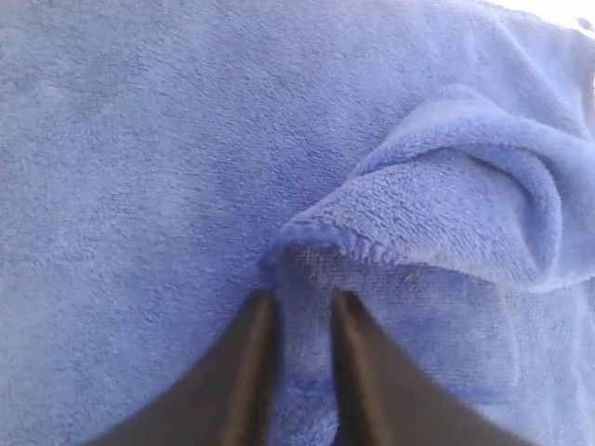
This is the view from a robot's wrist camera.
The spot at pixel (250, 267) — depth?
About 13.8 cm.

What's the distance from my viewpoint to the spot at pixel (17, 239)?
About 11.5 cm.

how far between the spot at pixel (424, 385) and the spot at pixel (338, 353)
About 2.8 cm.

Is the spot at pixel (338, 353) nearer than 20 cm to the camera or not?
Yes.

Which one's further back, the spot at pixel (424, 385) or the spot at pixel (156, 251)?
The spot at pixel (156, 251).

What distance separates the spot at pixel (83, 253) from the camera?
About 12.2 cm.

What's the camera depth reading for the spot at pixel (72, 268)?
About 12.0 cm.

